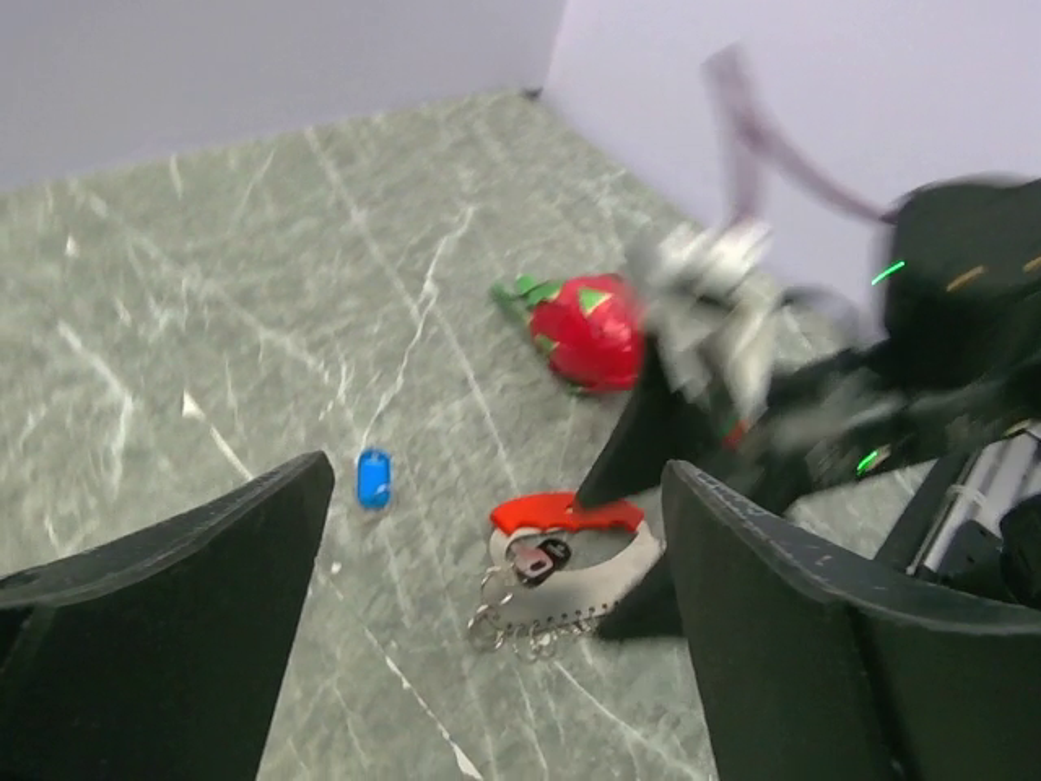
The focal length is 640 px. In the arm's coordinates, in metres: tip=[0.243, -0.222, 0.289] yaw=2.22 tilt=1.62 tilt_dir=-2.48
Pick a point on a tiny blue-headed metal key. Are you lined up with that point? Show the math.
Tiny blue-headed metal key: at (374, 479)
Where the gripper would land if lowered vertically: (386, 752)
Gap right in the image ≈ -0.034 m
Gap up in the image ≈ 0.169 m
Image right, in the arm's axes = (cos(yaw), sin(yaw)) = (cos(2.22), sin(2.22)) = (-0.605, 0.797)
Image up, in the arm's axes = (-sin(yaw), cos(yaw)) = (-0.797, -0.605)
Move = gap right * image right + gap up * image up = -0.034 * (-0.605, 0.797) + 0.169 * (-0.797, -0.605) = (-0.114, -0.129) m
New position = tip + move = (0.243, -0.222) + (-0.114, -0.129) = (0.129, -0.351) m
Distance to move = sqrt((-0.114)^2 + (-0.129)^2) = 0.172 m
Lined up (within 0.02 m)? 0.172 >= 0.02, so no
